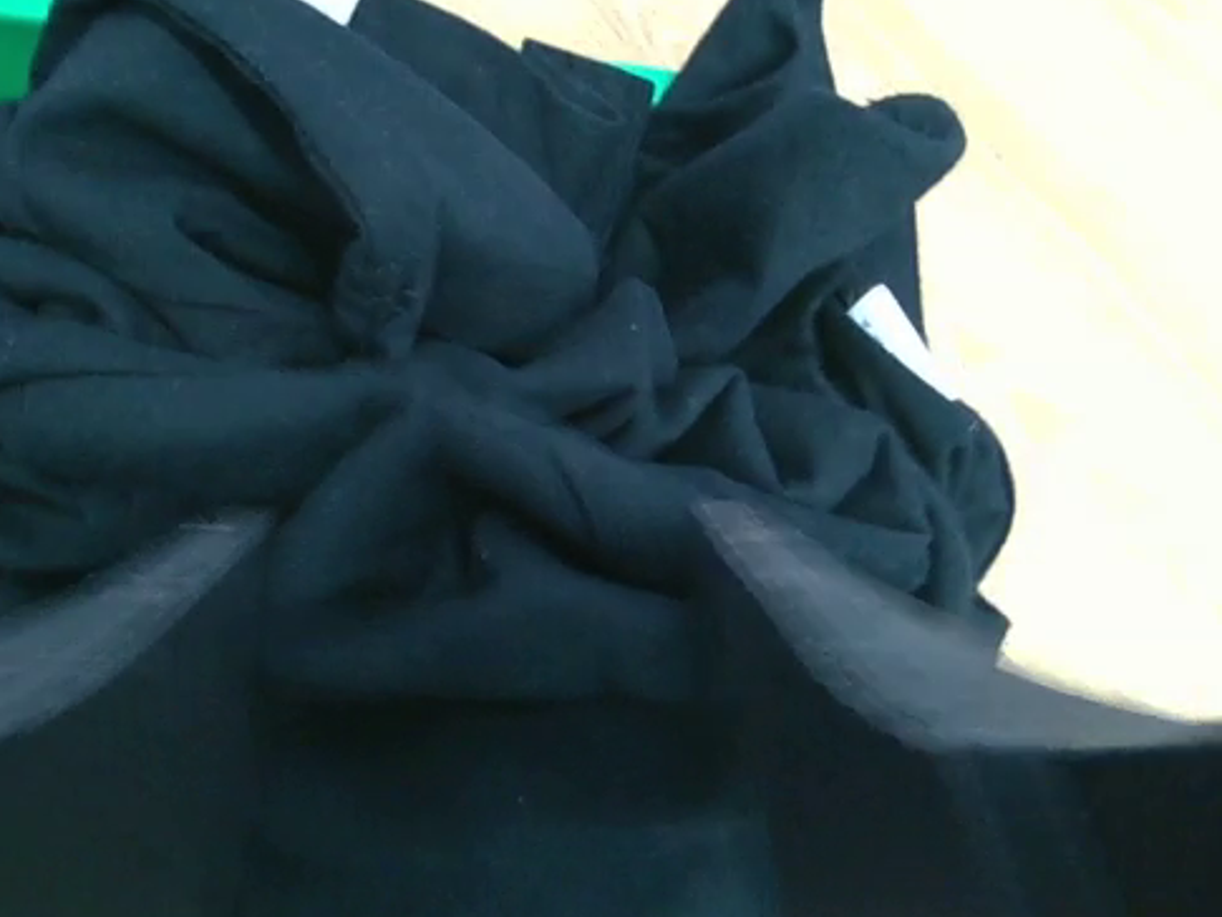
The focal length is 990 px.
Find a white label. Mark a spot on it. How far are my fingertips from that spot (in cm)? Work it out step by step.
Where the fingertips would meet: pixel (489, 524), depth ≈ 14.9 cm
White label: pixel (880, 326), depth ≈ 22.3 cm
Ahead = object depth - fingertip depth = 22.3 - 14.9 = 7.4 cm
Right of the fingertips ≈ 8.6 cm
Down from the fingertips ≈ -3.7 cm
Straight-line distance = √(ahead² + right² + down²) = √(7.4² + 8.6² + (-3.7)²) = 11.9 cm
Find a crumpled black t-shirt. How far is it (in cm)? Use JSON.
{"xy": [474, 280], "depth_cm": 16.1}
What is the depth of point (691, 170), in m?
0.215
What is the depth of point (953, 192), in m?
0.324
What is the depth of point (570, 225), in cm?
18.4
